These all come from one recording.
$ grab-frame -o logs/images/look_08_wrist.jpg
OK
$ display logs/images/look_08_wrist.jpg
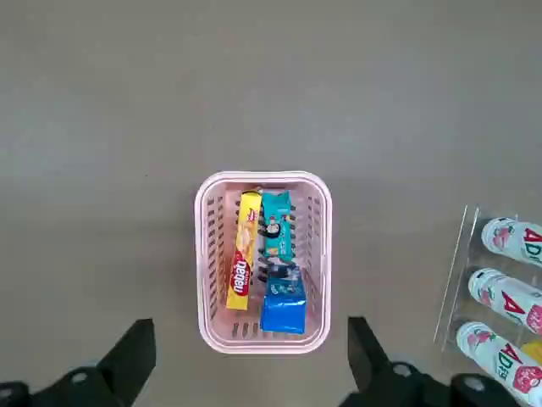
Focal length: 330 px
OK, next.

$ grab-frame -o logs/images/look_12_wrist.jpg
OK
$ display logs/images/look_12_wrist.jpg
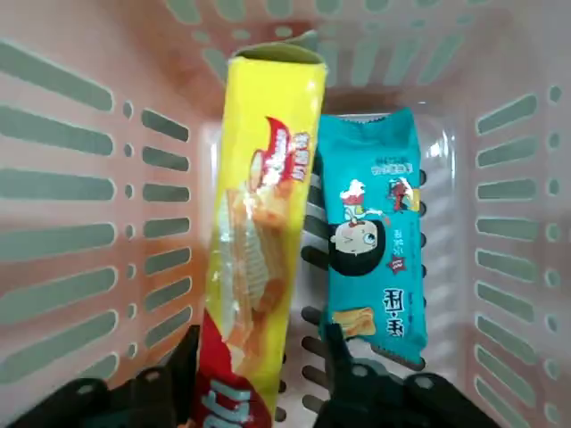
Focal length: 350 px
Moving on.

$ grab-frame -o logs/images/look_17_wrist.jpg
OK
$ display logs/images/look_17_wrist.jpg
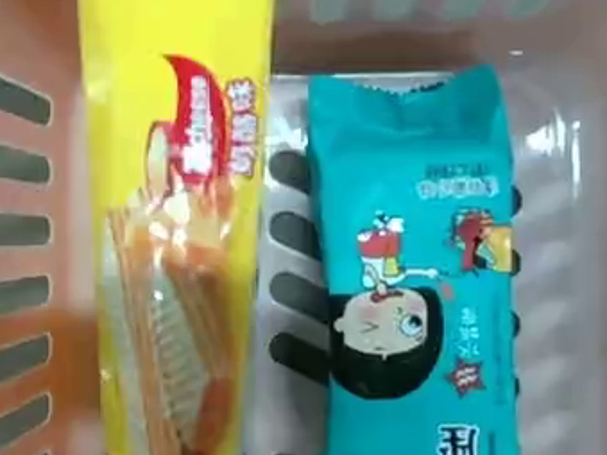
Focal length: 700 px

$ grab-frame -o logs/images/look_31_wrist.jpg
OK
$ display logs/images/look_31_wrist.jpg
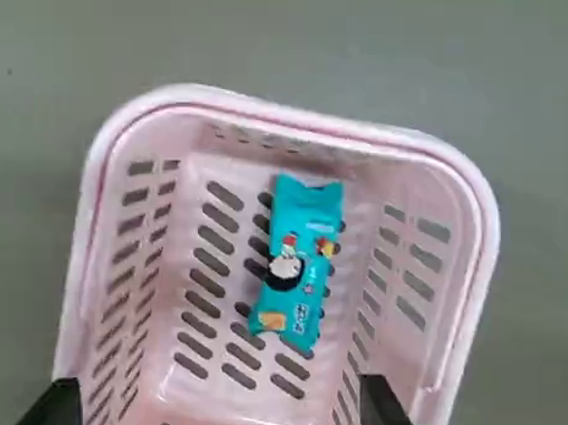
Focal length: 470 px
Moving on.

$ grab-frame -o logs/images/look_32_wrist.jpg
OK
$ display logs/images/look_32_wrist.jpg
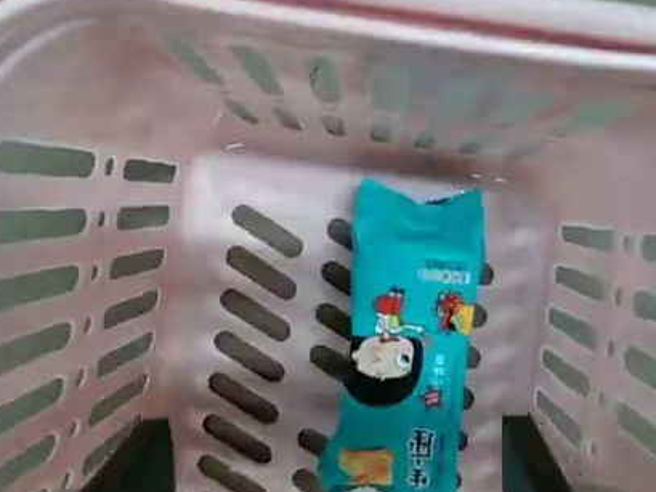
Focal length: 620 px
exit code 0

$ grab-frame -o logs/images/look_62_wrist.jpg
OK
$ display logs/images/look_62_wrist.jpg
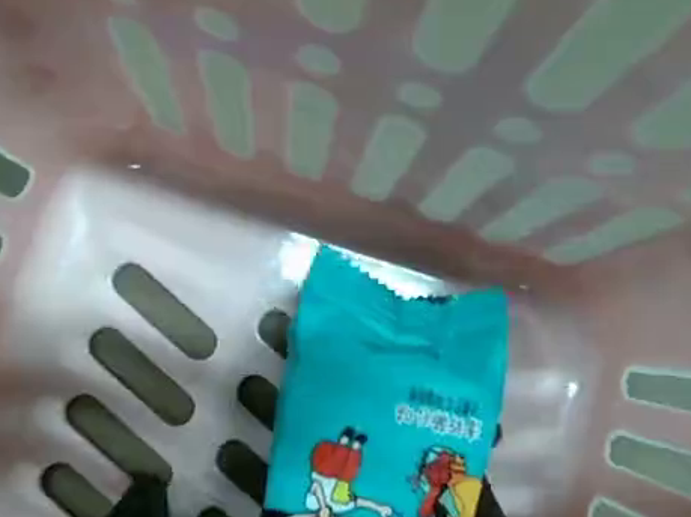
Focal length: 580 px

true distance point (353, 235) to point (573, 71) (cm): 9
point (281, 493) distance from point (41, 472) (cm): 7
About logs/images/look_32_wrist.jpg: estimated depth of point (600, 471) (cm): 19
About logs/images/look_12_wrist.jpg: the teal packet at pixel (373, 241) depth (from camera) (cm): 17
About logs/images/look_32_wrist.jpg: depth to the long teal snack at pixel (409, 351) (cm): 23
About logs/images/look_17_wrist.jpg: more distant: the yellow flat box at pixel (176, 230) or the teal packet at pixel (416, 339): teal packet
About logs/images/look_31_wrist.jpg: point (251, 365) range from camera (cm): 39
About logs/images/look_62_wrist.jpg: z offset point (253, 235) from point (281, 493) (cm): 4
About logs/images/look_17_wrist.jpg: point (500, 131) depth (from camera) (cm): 18
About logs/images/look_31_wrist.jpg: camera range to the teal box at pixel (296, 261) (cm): 34
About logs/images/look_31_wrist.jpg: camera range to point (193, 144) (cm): 35
